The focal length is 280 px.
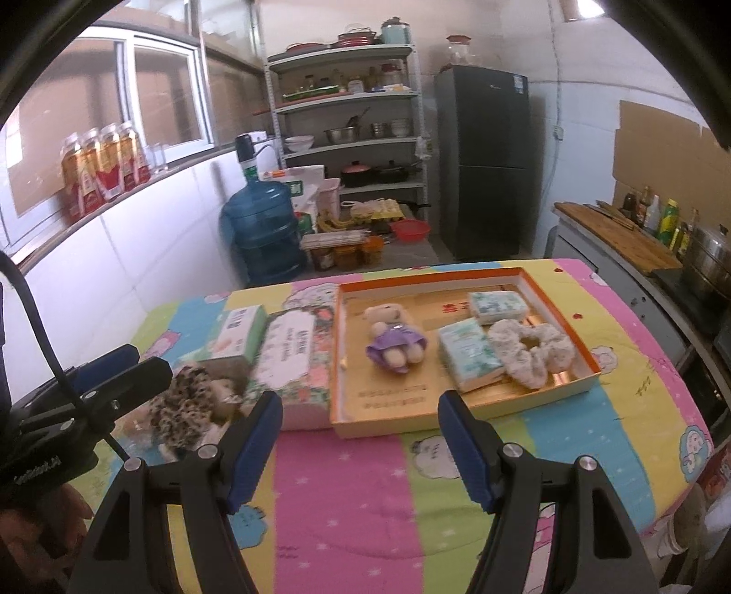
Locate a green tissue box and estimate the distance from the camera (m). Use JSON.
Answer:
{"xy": [237, 331], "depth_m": 0.299}

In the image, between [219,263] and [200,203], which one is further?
[219,263]

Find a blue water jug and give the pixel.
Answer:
(265, 233)

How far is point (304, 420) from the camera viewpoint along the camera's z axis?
0.828ft

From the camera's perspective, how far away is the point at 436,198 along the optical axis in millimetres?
2120

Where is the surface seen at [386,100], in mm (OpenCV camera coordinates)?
(189, -1684, 1674)

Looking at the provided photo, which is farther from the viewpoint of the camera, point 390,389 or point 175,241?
point 175,241

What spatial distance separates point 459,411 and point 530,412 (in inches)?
8.47

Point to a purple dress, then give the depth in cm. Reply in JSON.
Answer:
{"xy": [393, 336], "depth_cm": 30.3}

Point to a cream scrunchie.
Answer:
[530,347]

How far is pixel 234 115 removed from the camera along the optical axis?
1367mm

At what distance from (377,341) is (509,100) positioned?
6.400 feet

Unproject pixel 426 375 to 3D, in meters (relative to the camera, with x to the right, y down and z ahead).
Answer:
(0.071, 0.062, 0.301)

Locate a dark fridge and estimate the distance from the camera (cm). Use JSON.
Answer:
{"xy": [484, 160], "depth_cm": 153.9}

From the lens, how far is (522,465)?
6.4 centimetres

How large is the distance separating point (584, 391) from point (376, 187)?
192.9cm

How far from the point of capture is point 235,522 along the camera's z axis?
19.3 centimetres

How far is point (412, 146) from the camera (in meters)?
1.899

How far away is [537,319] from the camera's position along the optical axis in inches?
13.27

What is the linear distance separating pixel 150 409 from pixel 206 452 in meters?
0.268

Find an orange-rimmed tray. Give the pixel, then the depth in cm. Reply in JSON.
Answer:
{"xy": [521, 275], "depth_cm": 40.0}

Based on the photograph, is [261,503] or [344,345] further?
[344,345]

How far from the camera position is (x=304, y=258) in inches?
43.92
